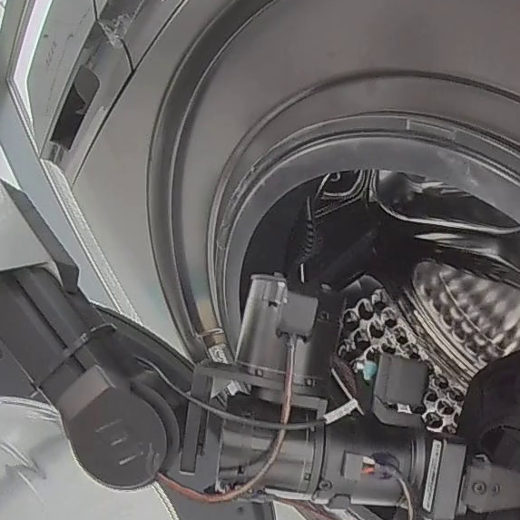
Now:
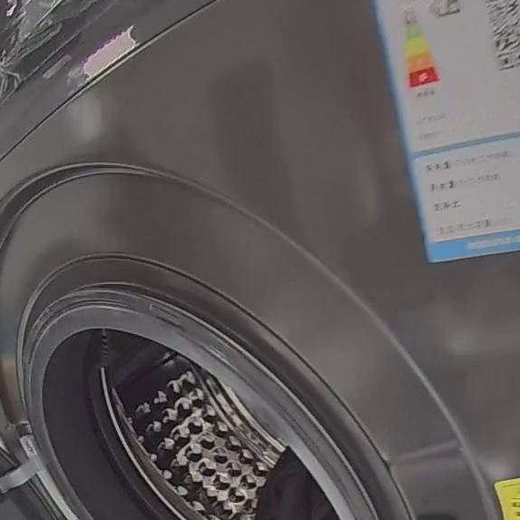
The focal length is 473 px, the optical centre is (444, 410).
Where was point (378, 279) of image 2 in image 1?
out of view
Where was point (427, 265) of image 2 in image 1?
out of view
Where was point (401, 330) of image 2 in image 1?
out of view
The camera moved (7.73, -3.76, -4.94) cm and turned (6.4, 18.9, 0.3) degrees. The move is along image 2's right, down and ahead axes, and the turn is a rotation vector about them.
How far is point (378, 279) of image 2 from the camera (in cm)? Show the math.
Match in image 1: out of view, so can't triangulate
Depth ≈ 16.7 cm
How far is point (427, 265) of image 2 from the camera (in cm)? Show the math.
Match in image 1: out of view, so can't triangulate
Depth ≈ 16.0 cm
